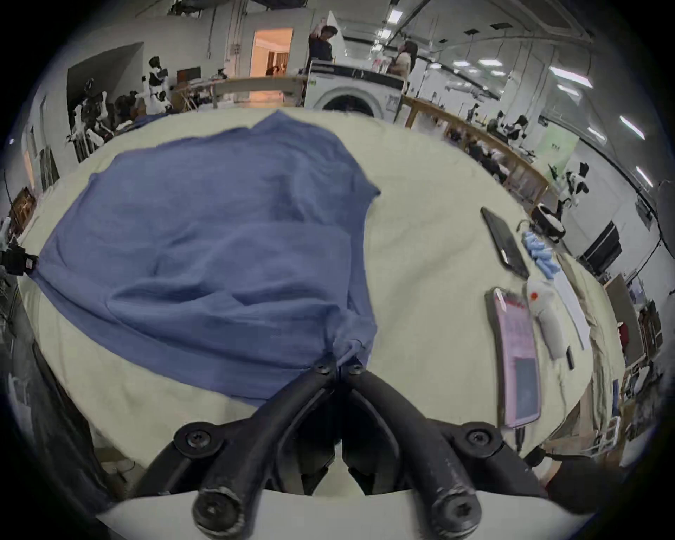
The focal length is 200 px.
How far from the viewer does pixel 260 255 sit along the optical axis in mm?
212

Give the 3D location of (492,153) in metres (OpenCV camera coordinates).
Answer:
(2.982, -2.244, 2.638)

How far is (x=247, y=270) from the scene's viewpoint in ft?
0.655

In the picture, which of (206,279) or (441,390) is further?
(206,279)

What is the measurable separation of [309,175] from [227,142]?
205 millimetres

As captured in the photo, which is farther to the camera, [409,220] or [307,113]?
[307,113]

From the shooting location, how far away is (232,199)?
271 millimetres

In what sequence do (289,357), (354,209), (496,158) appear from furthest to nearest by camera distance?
1. (496,158)
2. (354,209)
3. (289,357)

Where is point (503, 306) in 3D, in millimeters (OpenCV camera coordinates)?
(192, 41, 176)

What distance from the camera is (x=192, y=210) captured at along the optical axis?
0.809 ft

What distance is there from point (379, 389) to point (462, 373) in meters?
0.086

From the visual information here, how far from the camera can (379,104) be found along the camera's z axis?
0.950 meters

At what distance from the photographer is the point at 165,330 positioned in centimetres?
14.6

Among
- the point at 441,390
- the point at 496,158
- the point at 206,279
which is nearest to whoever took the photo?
the point at 441,390

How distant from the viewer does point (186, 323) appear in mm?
155

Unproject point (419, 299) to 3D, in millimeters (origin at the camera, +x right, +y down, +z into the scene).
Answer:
(76, 27, 174)

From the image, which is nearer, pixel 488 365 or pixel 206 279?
pixel 488 365

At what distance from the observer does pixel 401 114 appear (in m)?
1.011

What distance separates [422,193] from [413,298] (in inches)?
8.44

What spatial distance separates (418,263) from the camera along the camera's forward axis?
0.664 ft

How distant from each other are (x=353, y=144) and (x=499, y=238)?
14.07 inches

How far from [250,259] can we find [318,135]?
0.913ft

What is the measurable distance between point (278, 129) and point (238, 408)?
432 mm
